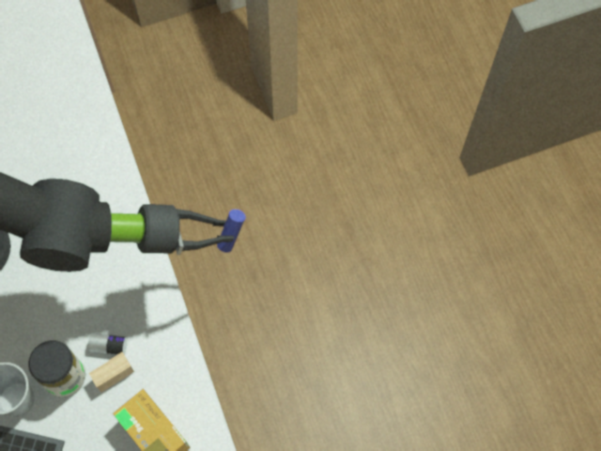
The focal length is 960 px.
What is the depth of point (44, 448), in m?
1.621
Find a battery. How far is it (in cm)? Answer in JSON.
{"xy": [107, 343], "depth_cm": 167.1}
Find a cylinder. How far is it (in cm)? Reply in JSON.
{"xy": [232, 229], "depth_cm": 155.9}
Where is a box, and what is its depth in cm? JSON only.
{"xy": [149, 425], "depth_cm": 158.5}
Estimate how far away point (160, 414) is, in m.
1.592
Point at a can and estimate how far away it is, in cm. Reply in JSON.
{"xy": [56, 368], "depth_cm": 157.5}
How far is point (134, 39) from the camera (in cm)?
302.6
